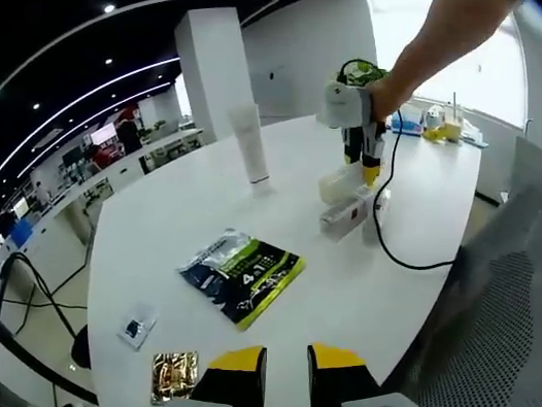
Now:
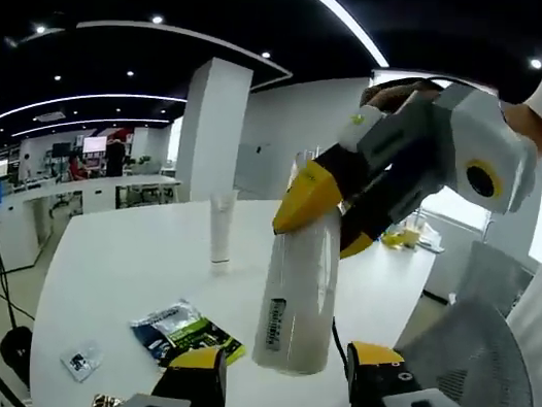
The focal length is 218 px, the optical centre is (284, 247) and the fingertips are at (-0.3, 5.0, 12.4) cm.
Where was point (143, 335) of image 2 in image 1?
[194, 276]
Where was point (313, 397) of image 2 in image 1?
[390, 296]
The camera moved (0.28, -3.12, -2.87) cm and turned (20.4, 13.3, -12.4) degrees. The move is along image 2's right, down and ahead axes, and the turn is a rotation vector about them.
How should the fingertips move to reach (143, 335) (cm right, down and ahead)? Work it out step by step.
Match in image 1: (194, 276)
Lens distortion: too large to triangulate
Estimated depth ≈ 25.2 cm
Right of the camera ≈ -20.6 cm
Down from the camera ≈ 12.9 cm
From the fingertips = (right, down, depth) - fingertips = (-20.6, 12.9, 25.2) - (-0.3, 5.0, 12.4) = (-20.3, 7.9, 12.8) cm
Would the fingertips close on that exact spot? no
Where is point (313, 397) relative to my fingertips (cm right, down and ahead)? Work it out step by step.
Match in image 1: (390, 296)
Lens distortion: too large to triangulate
Estimated depth ≈ 22.1 cm
Right of the camera ≈ 3.6 cm
Down from the camera ≈ 18.4 cm
From the fingertips = (right, down, depth) - fingertips = (3.6, 18.4, 22.1) - (-0.3, 5.0, 12.4) = (3.9, 13.4, 9.7) cm
Would the fingertips close on that exact spot? no
